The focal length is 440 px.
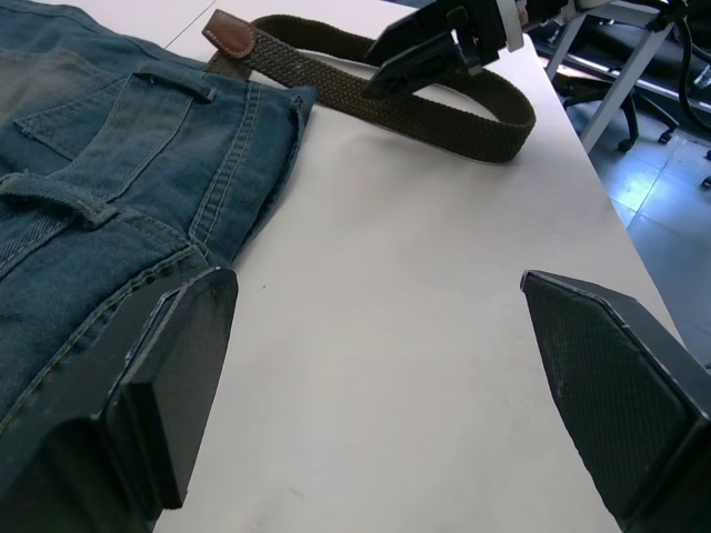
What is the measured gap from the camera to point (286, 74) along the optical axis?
36.0 cm

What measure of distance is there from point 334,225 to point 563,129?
276 mm

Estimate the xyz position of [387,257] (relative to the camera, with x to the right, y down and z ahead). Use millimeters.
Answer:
(18, -5, 248)

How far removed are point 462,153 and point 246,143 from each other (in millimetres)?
167

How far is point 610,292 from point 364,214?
0.662ft

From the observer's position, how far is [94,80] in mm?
327

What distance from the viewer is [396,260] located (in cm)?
24.8

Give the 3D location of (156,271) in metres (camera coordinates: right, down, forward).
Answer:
(-0.088, 0.003, 0.194)

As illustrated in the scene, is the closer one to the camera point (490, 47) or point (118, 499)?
point (118, 499)

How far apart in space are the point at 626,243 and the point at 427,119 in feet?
0.56

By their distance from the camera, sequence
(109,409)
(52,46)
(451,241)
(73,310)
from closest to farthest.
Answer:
(109,409) → (73,310) → (451,241) → (52,46)

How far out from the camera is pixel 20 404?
0.486ft

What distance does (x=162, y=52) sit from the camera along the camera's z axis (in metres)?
0.38

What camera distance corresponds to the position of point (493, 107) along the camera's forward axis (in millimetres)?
404

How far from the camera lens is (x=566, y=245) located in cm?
28.6

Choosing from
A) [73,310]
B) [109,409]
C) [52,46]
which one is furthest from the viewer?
[52,46]

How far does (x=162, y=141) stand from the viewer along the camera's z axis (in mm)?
279

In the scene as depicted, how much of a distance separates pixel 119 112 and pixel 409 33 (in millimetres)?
215

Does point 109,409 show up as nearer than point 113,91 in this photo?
Yes

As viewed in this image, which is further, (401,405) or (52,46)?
(52,46)

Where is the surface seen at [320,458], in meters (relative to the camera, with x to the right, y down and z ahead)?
(-0.013, 0.072, 0.163)

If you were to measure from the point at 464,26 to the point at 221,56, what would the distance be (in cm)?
20.4

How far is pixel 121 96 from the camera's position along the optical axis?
0.31 meters
